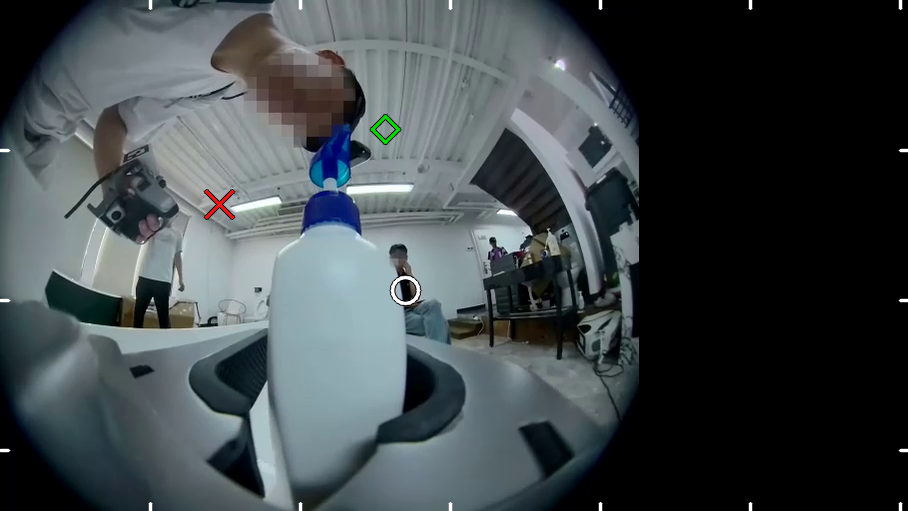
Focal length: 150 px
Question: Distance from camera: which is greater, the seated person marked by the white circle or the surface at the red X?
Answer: The surface at the red X.

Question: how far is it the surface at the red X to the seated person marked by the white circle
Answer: Approx. 4.07 metres.

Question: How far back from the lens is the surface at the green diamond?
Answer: Approx. 1.63 metres.

